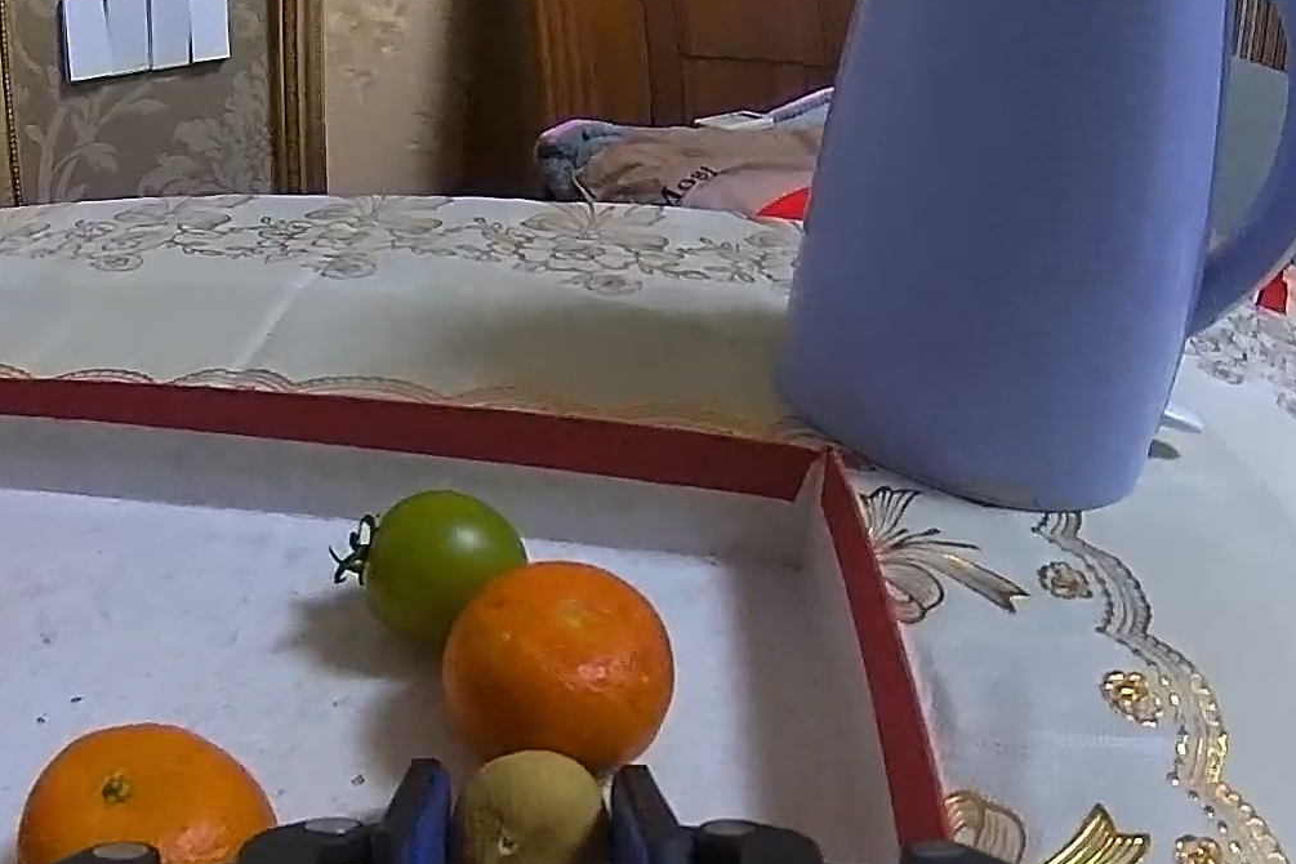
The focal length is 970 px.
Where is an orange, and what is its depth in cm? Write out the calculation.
Position in the image: (559, 655)
Opposite edges: (444, 650), (672, 677)
Size in the image = sqrt((672 - 444)**2 + (677 - 650)**2) = 230 px
Real size ~ 4.2 cm
Depth = focal length * real size / size in the image = 970 * 4.2 / 230 = 17.7 cm
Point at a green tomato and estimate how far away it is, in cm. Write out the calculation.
Position in the image: (437, 544)
Opposite edges: (372, 611), (483, 503)
Size in the image = sqrt((483 - 372)**2 + (611 - 503)**2) = 155 px
Real size ~ 3.2 cm
Depth = focal length * real size / size in the image = 970 * 3.2 / 155 = 20.0 cm
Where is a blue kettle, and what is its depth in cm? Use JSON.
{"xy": [1010, 266], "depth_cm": 25.3}
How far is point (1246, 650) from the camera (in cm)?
22.2
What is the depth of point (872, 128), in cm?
27.2
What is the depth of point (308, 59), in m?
0.907
